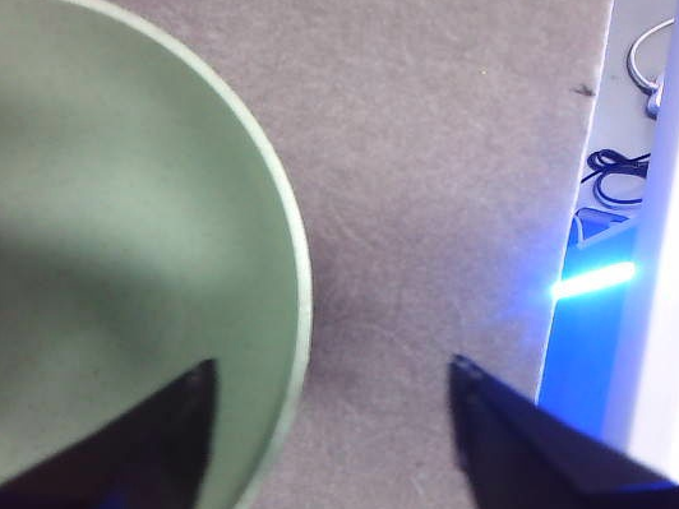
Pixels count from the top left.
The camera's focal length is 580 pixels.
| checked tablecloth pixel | checked tablecloth not visible |
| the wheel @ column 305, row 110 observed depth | not in the image |
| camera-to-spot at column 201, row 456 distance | 87 millimeters |
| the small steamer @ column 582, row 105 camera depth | not in this picture |
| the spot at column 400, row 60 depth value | 264 millimeters |
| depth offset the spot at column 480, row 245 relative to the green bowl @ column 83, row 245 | 38 millimeters |
